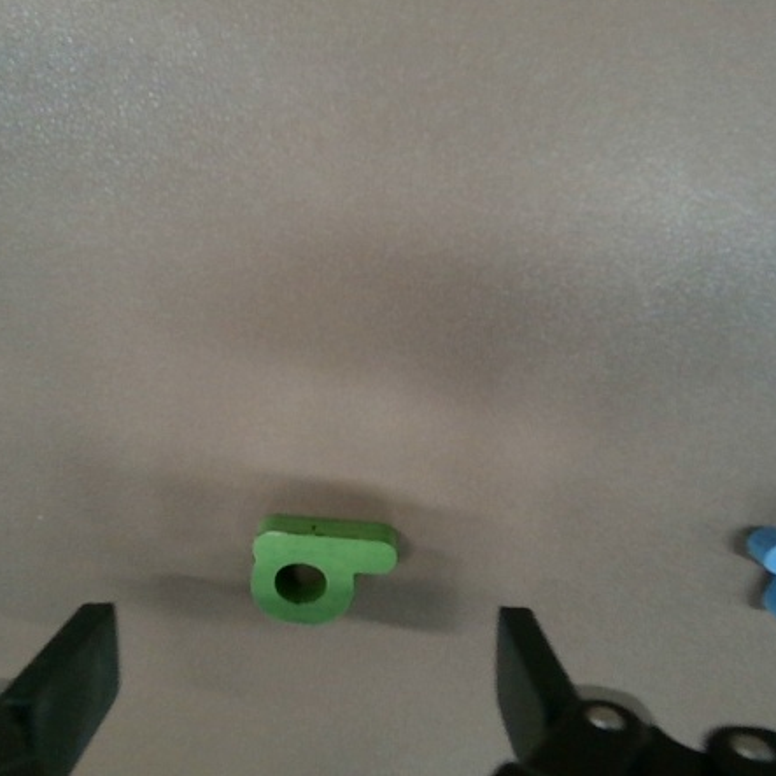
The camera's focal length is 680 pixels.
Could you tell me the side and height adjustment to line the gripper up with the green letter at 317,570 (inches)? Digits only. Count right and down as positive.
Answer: 0.1, -0.8
